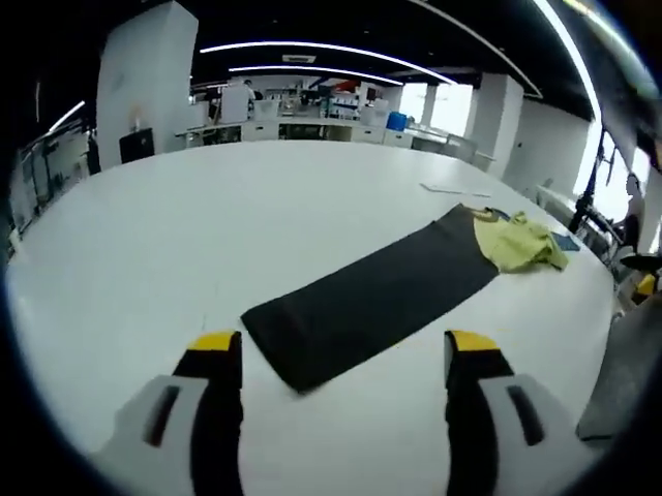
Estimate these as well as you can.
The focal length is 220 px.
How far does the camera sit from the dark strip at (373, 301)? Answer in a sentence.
The range from the camera to the dark strip at (373, 301) is 0.209 m.
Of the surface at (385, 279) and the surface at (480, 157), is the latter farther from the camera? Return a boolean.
true
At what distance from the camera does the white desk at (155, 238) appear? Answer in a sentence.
From the viewpoint of this photo, the white desk at (155, 238) is 0.246 m away.
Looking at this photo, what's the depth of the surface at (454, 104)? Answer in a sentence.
The distance from the camera to the surface at (454, 104) is 4.645 m.
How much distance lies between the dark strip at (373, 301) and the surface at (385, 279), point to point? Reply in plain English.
Straight-line distance, the dark strip at (373, 301) to the surface at (385, 279): 0.036 m.
